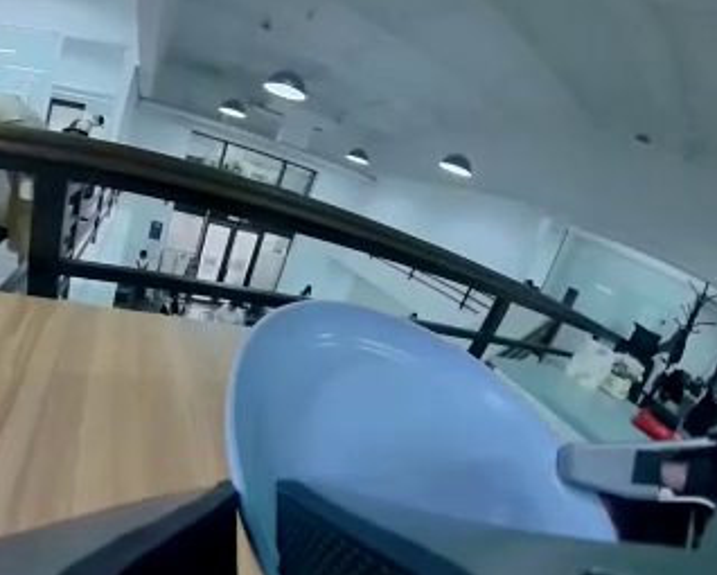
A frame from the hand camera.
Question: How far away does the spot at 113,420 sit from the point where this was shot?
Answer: 26 centimetres

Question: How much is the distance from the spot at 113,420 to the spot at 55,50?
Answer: 517 centimetres

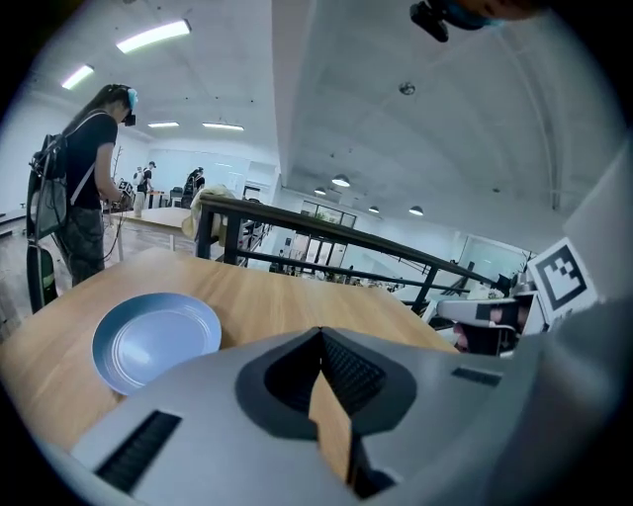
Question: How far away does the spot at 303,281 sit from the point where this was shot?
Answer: 61 centimetres

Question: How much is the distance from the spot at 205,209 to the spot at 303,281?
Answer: 55 centimetres

